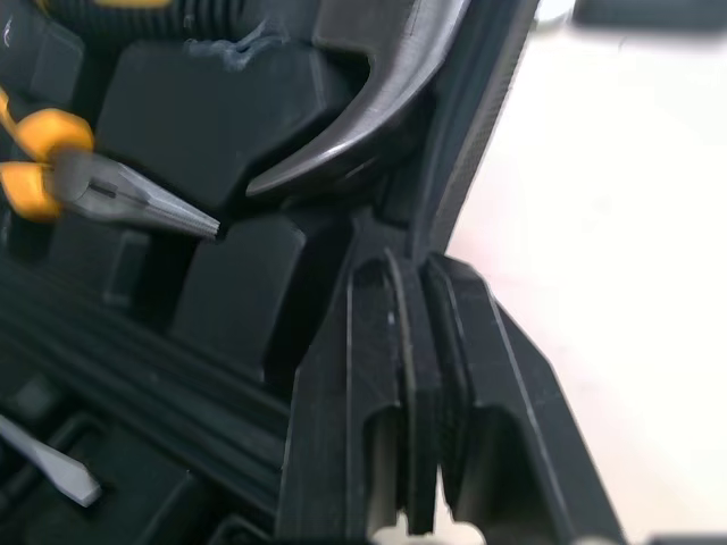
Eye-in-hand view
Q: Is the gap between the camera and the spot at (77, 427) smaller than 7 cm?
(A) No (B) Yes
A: (A)
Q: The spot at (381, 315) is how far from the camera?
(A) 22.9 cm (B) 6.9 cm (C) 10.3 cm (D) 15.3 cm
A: (B)
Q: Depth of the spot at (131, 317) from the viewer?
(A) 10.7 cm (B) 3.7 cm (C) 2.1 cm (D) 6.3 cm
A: (A)
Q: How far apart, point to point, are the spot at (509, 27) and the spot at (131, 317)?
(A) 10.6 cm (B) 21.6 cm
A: (A)
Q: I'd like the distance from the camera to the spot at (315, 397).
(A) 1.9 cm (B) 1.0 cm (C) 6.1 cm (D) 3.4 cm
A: (C)
